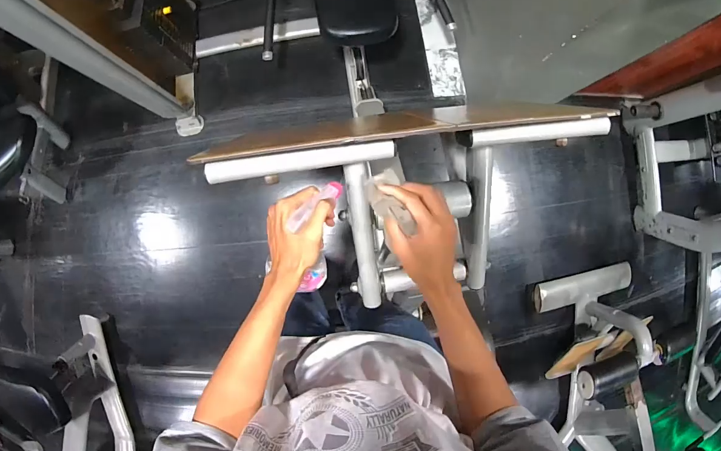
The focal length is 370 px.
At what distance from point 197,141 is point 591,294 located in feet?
5.428

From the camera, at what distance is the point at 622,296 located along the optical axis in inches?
51.20

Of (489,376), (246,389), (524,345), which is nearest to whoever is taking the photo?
(246,389)

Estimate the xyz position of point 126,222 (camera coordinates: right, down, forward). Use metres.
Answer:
(-0.950, 0.006, 1.306)

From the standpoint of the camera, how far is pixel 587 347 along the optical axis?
1.136 m

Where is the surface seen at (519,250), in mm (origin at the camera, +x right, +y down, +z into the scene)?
(628, 108, 1381)

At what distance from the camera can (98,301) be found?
129.8 cm

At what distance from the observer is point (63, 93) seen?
1.127 m

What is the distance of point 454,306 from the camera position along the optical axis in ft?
1.463

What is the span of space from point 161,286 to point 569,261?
1.664 metres

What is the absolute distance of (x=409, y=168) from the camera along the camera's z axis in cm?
133.7

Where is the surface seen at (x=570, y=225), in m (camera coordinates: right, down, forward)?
(0.885, 0.017, 1.390)

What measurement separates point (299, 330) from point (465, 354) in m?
0.323

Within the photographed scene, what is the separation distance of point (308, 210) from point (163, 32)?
946 millimetres

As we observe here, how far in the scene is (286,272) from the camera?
16.73 inches

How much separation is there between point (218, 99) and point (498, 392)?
1353 millimetres

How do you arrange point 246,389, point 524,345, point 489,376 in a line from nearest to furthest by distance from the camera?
1. point 246,389
2. point 489,376
3. point 524,345

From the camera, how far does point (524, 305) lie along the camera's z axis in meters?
1.382

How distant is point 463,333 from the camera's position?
0.436 meters

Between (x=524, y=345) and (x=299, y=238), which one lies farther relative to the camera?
(x=524, y=345)

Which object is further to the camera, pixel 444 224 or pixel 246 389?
pixel 444 224

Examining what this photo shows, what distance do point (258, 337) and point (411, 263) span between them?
0.199m
